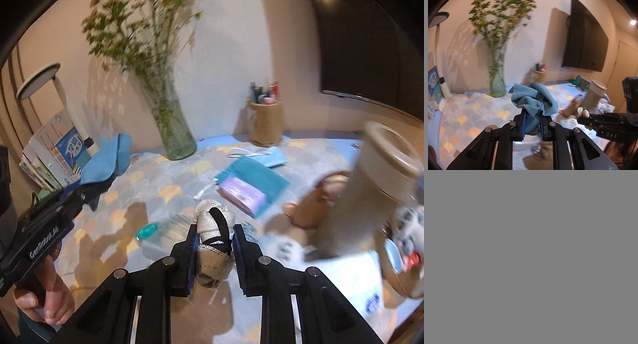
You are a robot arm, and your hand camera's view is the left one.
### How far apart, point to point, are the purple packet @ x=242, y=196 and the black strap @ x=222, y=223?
0.166 m.

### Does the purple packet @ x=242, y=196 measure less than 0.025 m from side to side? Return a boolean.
False

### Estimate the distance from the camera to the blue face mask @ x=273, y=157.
0.329 m.

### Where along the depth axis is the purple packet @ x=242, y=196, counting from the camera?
0.277 m.

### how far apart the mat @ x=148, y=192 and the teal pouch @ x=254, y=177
0.242 m.

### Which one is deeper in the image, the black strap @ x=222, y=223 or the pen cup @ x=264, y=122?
The pen cup.

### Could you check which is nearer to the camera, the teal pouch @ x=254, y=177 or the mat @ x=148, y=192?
The teal pouch.

